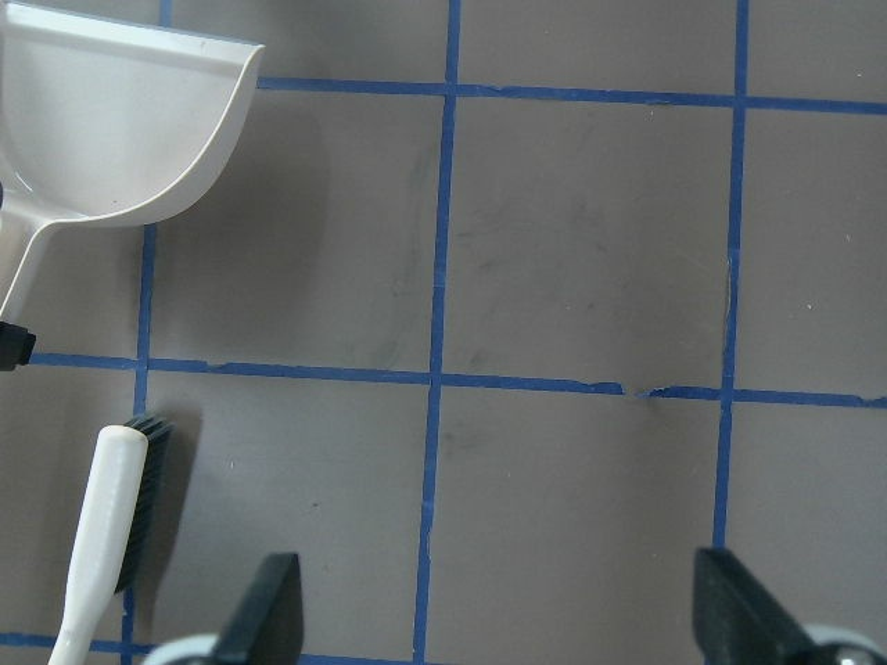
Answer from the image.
Does the end effector need a leftward or rightward shift to align with the white brush handle seen at (121, 446)? Tell me briefly. left
Distance the end effector must still advance to draw level with the white brush handle seen at (121, 446)? Give it in cm. Tell me briefly. Looks like 31.1cm.
